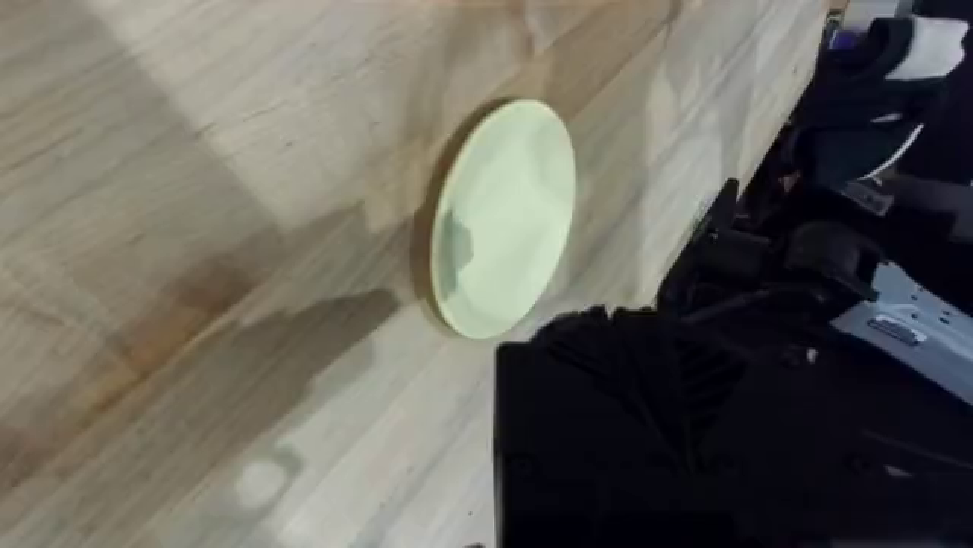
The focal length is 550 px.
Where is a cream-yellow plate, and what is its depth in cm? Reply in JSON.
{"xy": [505, 207], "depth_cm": 26.5}
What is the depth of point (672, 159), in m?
0.45
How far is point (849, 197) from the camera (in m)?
1.87
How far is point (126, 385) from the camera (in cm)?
14.8
